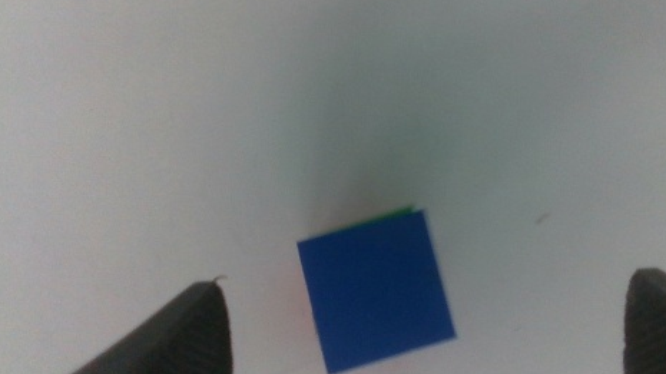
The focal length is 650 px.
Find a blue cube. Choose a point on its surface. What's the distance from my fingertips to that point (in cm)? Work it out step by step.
Where the fingertips would meet: pixel (434, 315), depth ≈ 11.9 cm
Blue cube: pixel (375, 293), depth ≈ 24.5 cm
Forward = object depth - fingertip depth = 24.5 - 11.9 = 12.6 cm
Right of the fingertips ≈ -1.8 cm
Down from the fingertips ≈ 2.2 cm
Straight-line distance = √(forward² + right² + down²) = √(12.6² + (-1.8)² + 2.2²) = 12.9 cm
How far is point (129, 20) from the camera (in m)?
0.407
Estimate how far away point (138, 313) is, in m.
0.371
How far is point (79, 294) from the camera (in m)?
0.370
